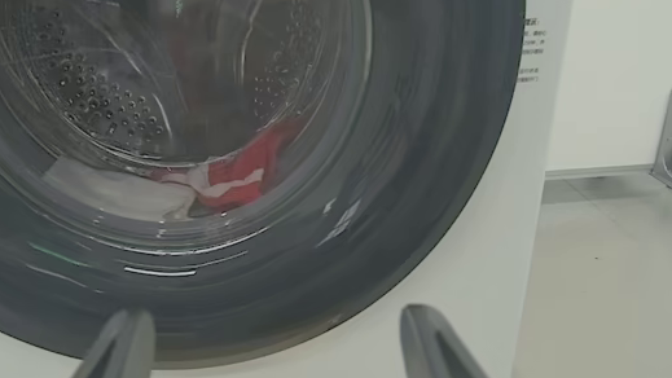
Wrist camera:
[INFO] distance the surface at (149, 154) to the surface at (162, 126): 26 millimetres
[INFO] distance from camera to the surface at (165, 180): 527 millimetres
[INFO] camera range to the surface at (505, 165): 495 millimetres
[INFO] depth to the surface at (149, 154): 524 millimetres
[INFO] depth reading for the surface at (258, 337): 471 millimetres
